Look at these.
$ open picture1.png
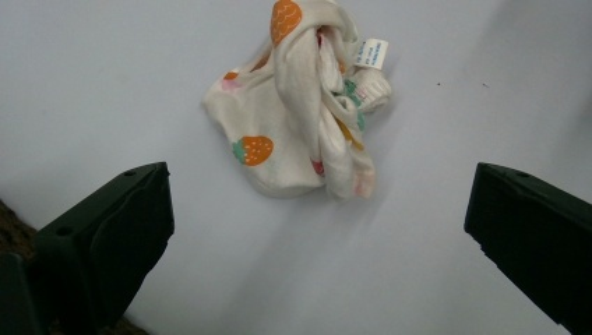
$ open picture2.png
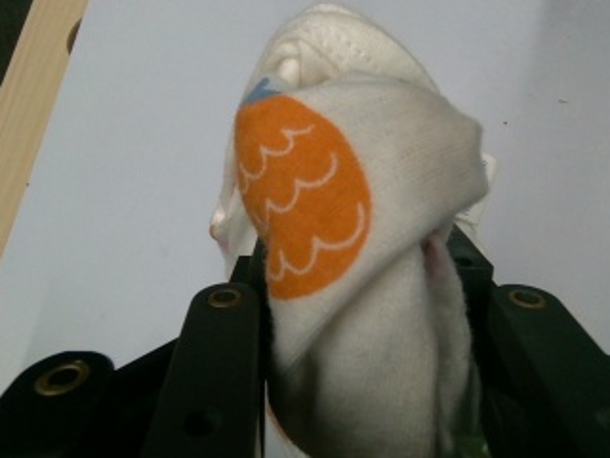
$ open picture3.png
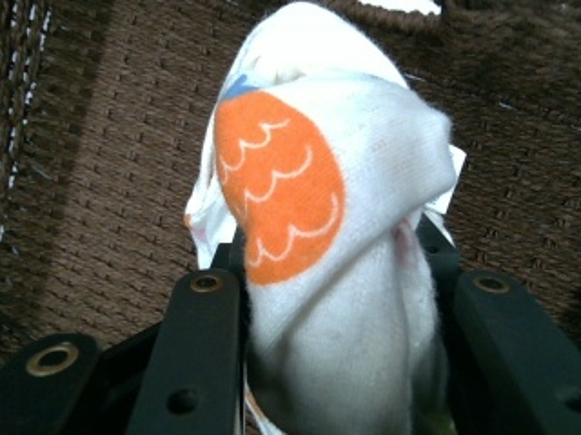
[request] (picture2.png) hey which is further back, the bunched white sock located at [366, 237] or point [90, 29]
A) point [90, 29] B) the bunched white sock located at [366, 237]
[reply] A
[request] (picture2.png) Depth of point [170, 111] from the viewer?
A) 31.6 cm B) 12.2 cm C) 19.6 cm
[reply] A
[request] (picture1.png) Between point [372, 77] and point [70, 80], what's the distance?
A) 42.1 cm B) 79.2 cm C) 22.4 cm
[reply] C
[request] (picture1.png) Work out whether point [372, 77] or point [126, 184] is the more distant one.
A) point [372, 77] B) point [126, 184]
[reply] A
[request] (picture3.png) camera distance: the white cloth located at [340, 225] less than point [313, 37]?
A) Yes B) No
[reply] A
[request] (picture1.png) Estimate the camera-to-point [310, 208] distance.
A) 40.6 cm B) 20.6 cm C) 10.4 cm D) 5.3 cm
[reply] B
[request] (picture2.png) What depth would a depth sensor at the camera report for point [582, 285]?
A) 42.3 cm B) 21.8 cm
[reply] B
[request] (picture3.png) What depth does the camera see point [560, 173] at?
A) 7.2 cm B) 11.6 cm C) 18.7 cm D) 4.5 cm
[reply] C
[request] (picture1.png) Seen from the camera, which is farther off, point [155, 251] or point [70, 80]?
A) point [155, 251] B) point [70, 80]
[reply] B
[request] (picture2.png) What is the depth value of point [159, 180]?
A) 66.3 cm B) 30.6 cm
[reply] B
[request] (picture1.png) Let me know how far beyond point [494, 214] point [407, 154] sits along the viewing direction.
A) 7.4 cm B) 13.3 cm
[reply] B
